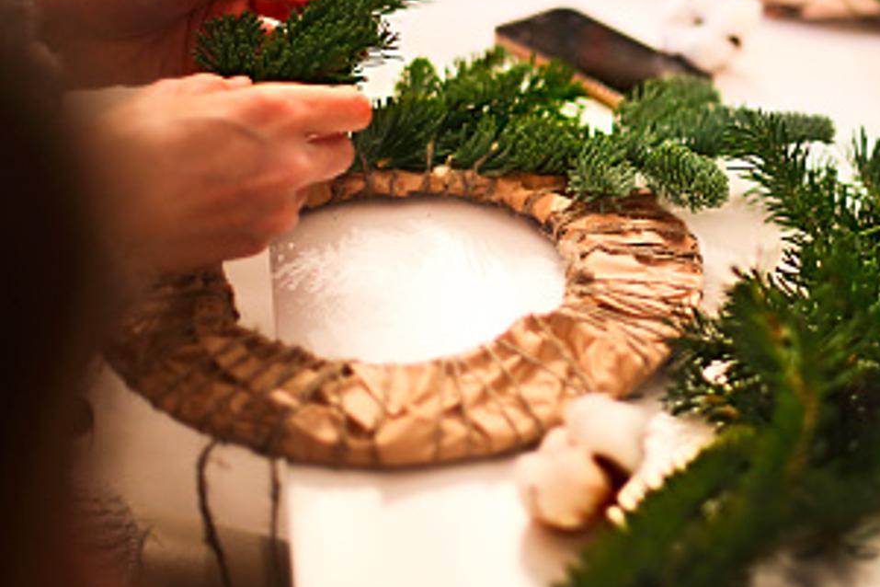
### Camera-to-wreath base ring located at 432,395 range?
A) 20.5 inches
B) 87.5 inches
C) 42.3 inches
C

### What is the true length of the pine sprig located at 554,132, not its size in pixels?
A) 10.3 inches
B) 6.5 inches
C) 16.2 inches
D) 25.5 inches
A

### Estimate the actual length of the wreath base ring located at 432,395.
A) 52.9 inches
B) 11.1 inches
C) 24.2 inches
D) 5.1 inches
B

